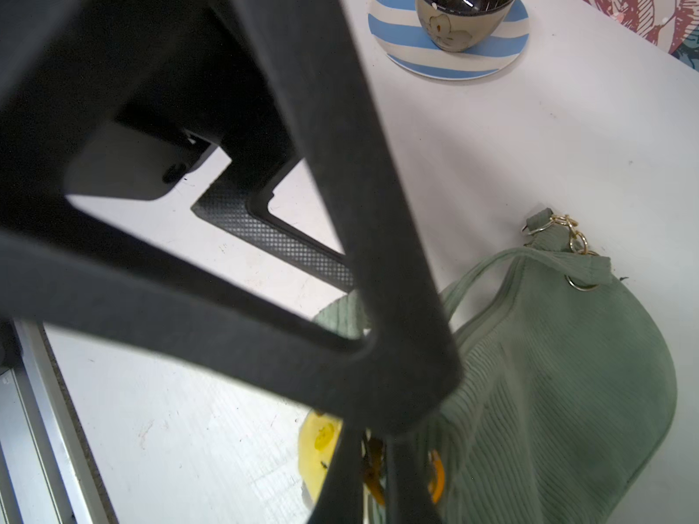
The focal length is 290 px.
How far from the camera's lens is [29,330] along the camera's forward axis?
282 millimetres

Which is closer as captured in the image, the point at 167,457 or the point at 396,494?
the point at 396,494

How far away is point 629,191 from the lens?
0.275 m

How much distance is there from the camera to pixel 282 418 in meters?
0.237

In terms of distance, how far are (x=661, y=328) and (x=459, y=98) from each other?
0.287m

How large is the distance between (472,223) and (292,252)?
223 mm

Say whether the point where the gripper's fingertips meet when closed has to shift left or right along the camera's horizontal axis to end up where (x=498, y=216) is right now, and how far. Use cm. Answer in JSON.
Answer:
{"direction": "right", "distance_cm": 13.8}

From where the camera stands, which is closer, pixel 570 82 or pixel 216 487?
pixel 216 487

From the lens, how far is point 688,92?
0.310 metres

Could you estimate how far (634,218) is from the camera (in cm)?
26.6

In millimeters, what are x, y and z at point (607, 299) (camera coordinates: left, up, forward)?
(-205, -27, 217)

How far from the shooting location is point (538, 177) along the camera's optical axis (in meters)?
0.288

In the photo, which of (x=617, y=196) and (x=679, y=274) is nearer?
(x=679, y=274)

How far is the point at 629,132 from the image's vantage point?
298 millimetres

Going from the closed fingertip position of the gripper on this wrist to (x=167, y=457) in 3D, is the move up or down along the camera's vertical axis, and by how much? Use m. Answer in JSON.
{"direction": "down", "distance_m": 0.089}

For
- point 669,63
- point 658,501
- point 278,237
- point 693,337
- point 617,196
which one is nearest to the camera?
point 278,237

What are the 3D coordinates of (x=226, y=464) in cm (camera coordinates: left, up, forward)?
(9.2, -14.2, 23.1)

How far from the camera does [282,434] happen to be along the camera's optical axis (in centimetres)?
23.4

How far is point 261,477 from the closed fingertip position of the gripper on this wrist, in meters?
0.179

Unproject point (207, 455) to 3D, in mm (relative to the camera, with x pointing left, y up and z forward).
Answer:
(107, -137, 234)

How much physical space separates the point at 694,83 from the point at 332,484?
1.775ft

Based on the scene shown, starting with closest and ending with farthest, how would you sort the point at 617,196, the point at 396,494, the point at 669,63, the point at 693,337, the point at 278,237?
the point at 396,494 → the point at 278,237 → the point at 693,337 → the point at 617,196 → the point at 669,63

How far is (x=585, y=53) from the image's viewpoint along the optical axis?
13.41 inches

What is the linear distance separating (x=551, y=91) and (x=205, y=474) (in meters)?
0.488

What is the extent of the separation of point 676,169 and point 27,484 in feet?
2.064

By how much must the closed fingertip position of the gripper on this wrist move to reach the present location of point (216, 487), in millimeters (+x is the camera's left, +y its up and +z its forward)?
(105, -105, 131)

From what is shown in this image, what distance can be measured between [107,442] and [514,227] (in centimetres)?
38.3
